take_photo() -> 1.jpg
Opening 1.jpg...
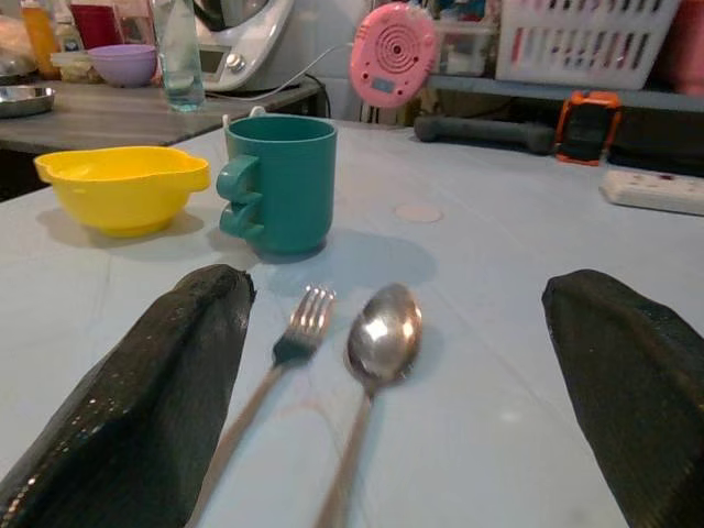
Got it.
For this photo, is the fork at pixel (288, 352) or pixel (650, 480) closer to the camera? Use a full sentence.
Comparing the fork at pixel (288, 352) with pixel (650, 480), the nearer to the camera is pixel (650, 480).

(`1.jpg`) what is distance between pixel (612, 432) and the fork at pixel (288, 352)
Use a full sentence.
As the crow flies, pixel (612, 432) to the fork at pixel (288, 352) is 19.3 cm.

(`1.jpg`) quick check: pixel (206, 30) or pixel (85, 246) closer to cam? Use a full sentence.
Checking pixel (206, 30) against pixel (85, 246), the one with less depth is pixel (85, 246).

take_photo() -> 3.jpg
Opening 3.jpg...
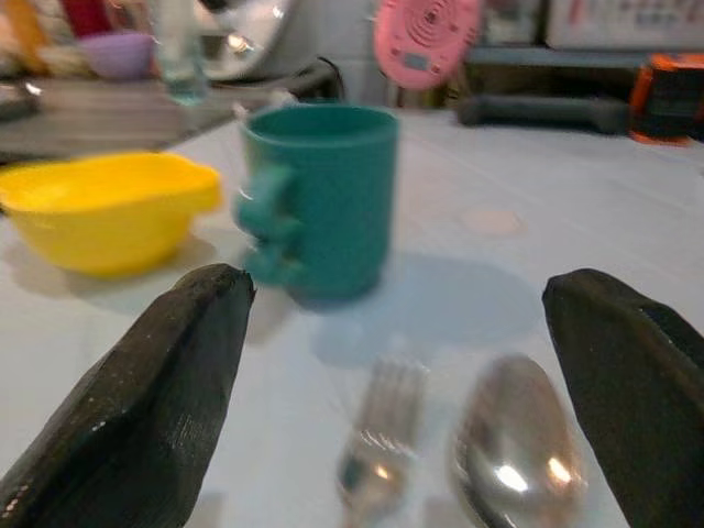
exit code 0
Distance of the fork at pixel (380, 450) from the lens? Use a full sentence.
Along the camera's viewing axis, the fork at pixel (380, 450) is 16.1 cm out.

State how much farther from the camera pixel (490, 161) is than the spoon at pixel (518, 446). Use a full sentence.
Taking the spoon at pixel (518, 446) as the reference, pixel (490, 161) is farther away by 31.5 cm.

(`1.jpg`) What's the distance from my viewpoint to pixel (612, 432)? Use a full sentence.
Measured from the camera, pixel (612, 432) is 7.6 cm away.

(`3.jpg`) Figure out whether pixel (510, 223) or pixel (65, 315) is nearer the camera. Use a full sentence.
Of the two, pixel (65, 315) and pixel (510, 223), the one nearest the camera is pixel (65, 315).

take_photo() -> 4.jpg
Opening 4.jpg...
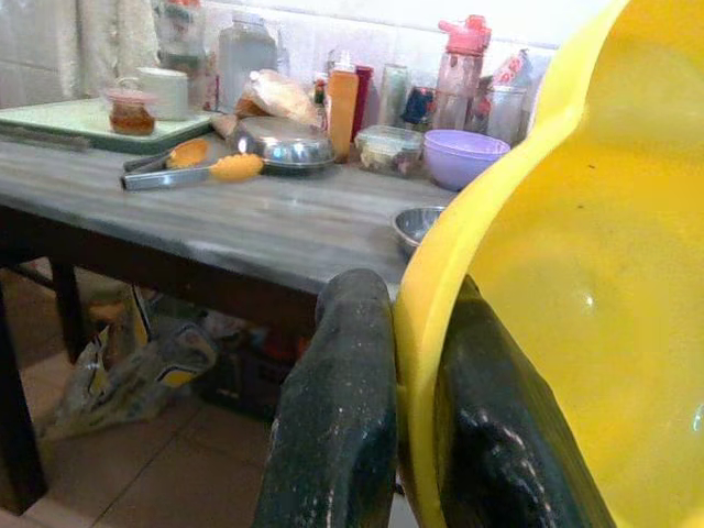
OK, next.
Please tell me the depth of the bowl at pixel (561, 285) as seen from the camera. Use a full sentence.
Measured from the camera, the bowl at pixel (561, 285) is 13.0 cm away.

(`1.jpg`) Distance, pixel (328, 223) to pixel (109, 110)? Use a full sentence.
In the real scene, pixel (328, 223) and pixel (109, 110) are separated by 67.1 cm, point to point.

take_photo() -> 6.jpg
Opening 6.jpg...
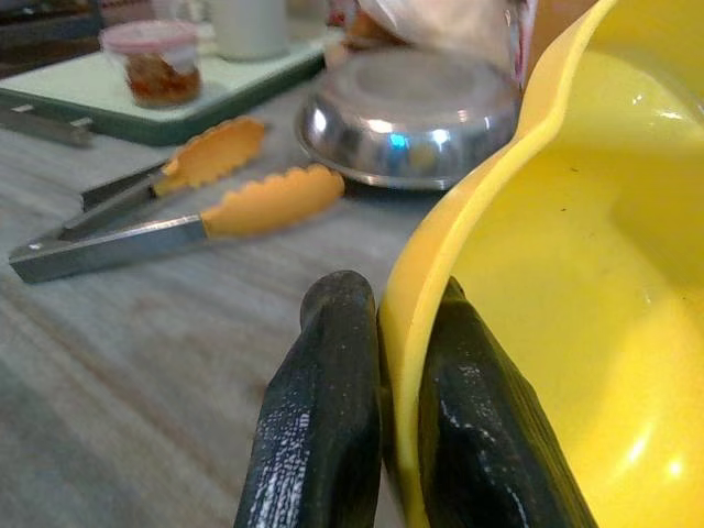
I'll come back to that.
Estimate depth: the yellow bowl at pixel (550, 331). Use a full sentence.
Measured from the camera, the yellow bowl at pixel (550, 331) is 13.0 cm away.

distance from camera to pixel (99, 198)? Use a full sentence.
The picture puts pixel (99, 198) at a depth of 30.3 cm.

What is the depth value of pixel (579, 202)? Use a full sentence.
Pixel (579, 202) lies at roughly 12.9 cm from the camera.

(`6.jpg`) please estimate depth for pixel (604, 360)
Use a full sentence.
The distance from the camera to pixel (604, 360) is 13.5 cm.

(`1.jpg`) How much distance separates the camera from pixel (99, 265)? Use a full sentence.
The distance between the lens and pixel (99, 265) is 33.2 cm.

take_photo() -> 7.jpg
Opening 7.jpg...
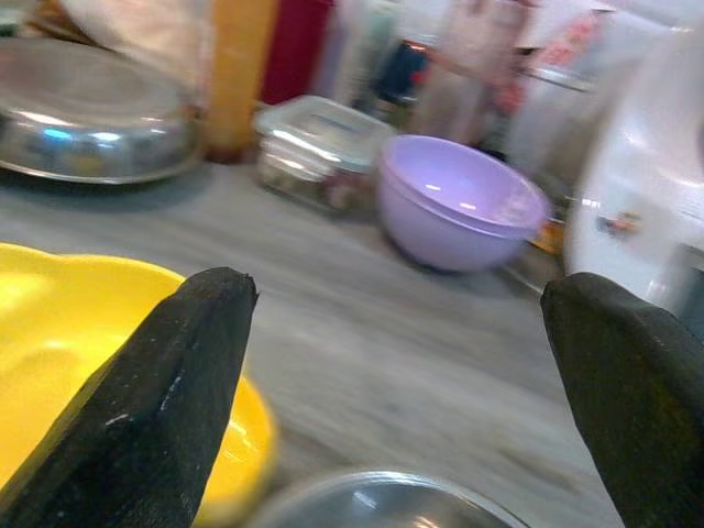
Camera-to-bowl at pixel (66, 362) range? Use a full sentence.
From the lens, the bowl at pixel (66, 362) is about 19.0 cm away.

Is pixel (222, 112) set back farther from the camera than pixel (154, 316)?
Yes

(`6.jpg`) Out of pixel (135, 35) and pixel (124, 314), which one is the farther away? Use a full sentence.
In terms of distance to the camera, between pixel (135, 35) and pixel (124, 314) the larger belongs to pixel (135, 35).

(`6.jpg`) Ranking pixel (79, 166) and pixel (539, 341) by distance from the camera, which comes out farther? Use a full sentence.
Of pixel (79, 166) and pixel (539, 341), the more remote from the camera is pixel (79, 166).

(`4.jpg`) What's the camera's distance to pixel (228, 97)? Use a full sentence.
Relative to the camera, pixel (228, 97) sits at a depth of 107.7 cm.

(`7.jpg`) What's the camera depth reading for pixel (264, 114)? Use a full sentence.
Pixel (264, 114) sits 38.4 cm from the camera.

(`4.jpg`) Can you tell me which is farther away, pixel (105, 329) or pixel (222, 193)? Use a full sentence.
Between pixel (105, 329) and pixel (222, 193), the object deeper in the scene is pixel (105, 329).

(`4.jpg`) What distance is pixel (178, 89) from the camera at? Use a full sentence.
Pixel (178, 89) sits 83.2 cm from the camera.

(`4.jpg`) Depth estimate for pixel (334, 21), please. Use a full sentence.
The distance between the camera and pixel (334, 21) comes out to 99.0 cm.

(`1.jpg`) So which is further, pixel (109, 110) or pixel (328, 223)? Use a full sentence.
From the camera's viewpoint, the farther of pixel (109, 110) and pixel (328, 223) is pixel (109, 110).

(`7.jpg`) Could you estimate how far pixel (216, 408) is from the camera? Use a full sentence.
The camera is separated from pixel (216, 408) by 7.8 cm.

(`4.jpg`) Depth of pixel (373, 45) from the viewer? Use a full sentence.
The distance between the camera and pixel (373, 45) comes out to 98.3 cm.

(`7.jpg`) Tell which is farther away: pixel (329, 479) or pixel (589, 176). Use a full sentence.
In terms of distance to the camera, between pixel (329, 479) and pixel (589, 176) the larger belongs to pixel (589, 176).

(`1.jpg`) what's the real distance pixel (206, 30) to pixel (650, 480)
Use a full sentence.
Measured point to point, pixel (206, 30) and pixel (650, 480) are 108.5 cm apart.

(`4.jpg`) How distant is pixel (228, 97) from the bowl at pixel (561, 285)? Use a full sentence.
A straight line from the bowl at pixel (561, 285) to pixel (228, 97) would be 108.6 cm long.

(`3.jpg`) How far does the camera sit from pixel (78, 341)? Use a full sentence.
The estimated depth of pixel (78, 341) from the camera is 23.0 cm.

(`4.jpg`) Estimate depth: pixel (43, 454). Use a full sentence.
In camera coordinates, pixel (43, 454) has a depth of 99.4 cm.

